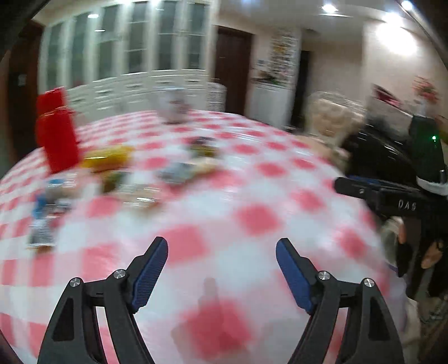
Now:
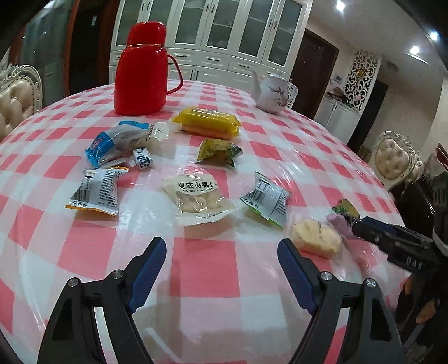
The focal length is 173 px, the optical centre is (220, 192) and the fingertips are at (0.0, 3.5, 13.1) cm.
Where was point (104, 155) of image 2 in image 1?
[41, 210]
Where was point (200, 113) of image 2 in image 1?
[99, 154]
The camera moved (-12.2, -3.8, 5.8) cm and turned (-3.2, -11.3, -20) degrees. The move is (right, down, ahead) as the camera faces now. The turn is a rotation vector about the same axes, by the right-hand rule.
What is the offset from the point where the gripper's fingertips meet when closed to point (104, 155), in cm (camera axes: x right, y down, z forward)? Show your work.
In image 1: (41, 210)
Lens distortion: too large to triangulate
Estimated depth ≈ 18.2 cm
Right of the camera ≈ -15.1 cm
Down from the camera ≈ -4.8 cm
Offset = (right, down, depth) − fingertips = (-15.1, -4.8, 18.2) − (0.0, 3.5, 13.1) = (-15.1, -8.3, 5.1) cm
Between the fingers? no
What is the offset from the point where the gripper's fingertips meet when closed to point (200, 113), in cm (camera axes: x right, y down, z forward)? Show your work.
In image 1: (99, 154)
Lens distortion: too large to triangulate
Estimated depth ≈ 29.2 cm
Right of the camera ≈ -3.7 cm
Down from the camera ≈ -14.6 cm
Offset = (right, down, depth) − fingertips = (-3.7, -14.6, 29.2) − (0.0, 3.5, 13.1) = (-3.7, -18.1, 16.1) cm
Between the fingers? no
